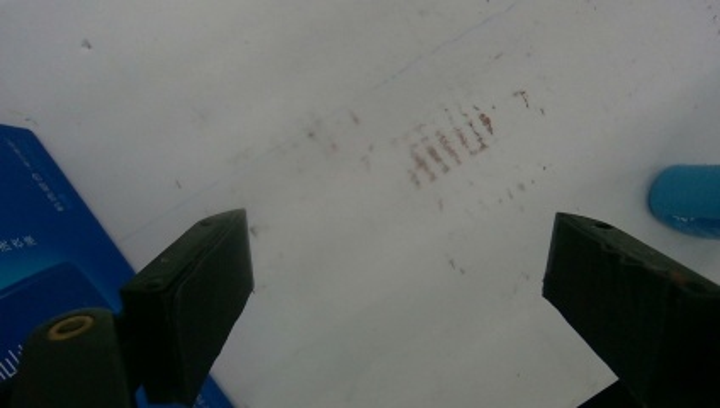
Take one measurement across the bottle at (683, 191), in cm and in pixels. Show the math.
True size ≈ 4.9 cm
Edge pixels: (683, 165), (683, 232)
Size in the image = 232 - 165 = 67 px
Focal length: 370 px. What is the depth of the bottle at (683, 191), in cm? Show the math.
Depth = focal length × true size / size in the image = 370 × 4.9 / 67 = 27.1 cm
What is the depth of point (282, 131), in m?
0.248
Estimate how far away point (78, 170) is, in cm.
23.5
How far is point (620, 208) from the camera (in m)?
0.285
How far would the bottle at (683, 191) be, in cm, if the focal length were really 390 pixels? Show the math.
Depth = focal length × true size / size in the image = 390 × 4.9 / 67 = 28.5 cm
